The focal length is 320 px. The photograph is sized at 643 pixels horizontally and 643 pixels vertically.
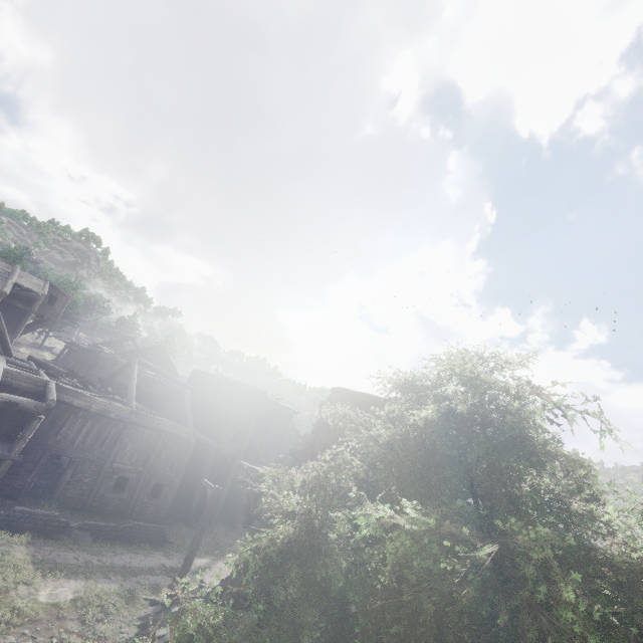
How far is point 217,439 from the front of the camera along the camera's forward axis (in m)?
25.7

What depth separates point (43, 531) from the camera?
1449cm

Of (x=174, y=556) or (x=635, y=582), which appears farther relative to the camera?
(x=174, y=556)

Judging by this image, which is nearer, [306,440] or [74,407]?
[306,440]

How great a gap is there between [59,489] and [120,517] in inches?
151

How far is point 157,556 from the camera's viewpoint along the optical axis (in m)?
16.7

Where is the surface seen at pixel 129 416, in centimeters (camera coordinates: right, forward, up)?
(-1212, 2025, -598)

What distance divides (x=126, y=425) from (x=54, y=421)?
3616 mm

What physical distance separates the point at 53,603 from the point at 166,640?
156 inches

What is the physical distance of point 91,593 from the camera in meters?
12.0

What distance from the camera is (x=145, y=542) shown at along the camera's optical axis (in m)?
17.9

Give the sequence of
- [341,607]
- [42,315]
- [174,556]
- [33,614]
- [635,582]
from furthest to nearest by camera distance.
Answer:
[42,315]
[174,556]
[33,614]
[341,607]
[635,582]

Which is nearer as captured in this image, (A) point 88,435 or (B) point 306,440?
(B) point 306,440

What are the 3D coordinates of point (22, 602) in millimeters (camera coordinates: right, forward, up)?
(-9544, 10266, -8966)

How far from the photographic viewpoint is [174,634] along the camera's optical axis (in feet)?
12.8

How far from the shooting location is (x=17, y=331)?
28.2 m

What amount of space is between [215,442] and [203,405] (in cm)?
442

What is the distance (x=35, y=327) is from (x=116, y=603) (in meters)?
29.0

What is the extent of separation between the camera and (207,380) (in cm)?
3084

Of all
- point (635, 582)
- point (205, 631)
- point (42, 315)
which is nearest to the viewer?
point (635, 582)

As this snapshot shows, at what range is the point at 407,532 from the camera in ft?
11.6

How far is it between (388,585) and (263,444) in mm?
25003

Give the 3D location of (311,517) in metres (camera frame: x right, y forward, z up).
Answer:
(-0.16, 5.49, -3.35)
